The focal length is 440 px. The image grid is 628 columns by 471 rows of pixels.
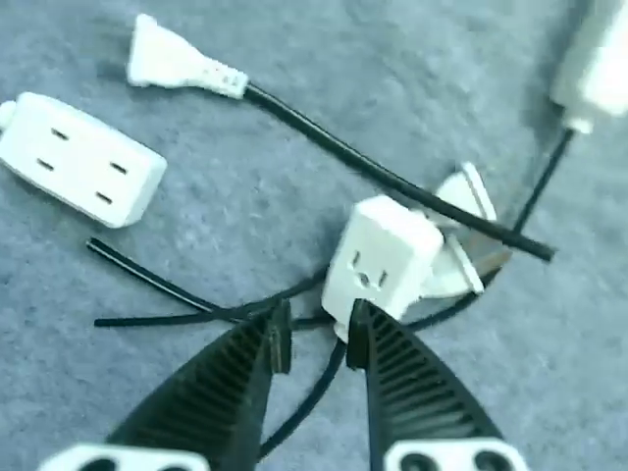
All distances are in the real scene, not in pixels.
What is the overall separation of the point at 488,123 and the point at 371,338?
0.371ft

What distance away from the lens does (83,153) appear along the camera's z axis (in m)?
0.15

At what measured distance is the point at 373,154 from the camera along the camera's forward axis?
178 millimetres

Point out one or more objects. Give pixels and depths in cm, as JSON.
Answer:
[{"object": "white outlet block", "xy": [83, 158], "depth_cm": 15.1}, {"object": "outlet socket", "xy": [385, 257], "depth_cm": 15.1}, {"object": "white plug", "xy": [172, 61], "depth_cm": 15.8}]

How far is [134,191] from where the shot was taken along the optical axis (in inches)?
6.09

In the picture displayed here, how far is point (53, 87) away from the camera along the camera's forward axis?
0.542 ft

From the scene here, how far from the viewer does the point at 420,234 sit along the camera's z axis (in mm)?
149

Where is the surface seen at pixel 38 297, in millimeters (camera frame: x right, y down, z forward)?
(-116, 25, 179)

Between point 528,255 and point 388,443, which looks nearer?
point 388,443

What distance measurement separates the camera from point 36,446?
7.56 inches

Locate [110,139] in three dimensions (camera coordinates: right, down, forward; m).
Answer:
(-0.074, -0.033, 0.153)

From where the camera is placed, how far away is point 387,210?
0.15 meters

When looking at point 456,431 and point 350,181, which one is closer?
point 456,431

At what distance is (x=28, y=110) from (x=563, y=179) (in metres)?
0.20

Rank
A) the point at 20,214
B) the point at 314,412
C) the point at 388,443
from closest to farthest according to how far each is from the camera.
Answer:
1. the point at 388,443
2. the point at 20,214
3. the point at 314,412

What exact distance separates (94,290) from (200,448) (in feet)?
0.41

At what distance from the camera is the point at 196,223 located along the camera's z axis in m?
0.18

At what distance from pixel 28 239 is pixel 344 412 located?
5.88 inches
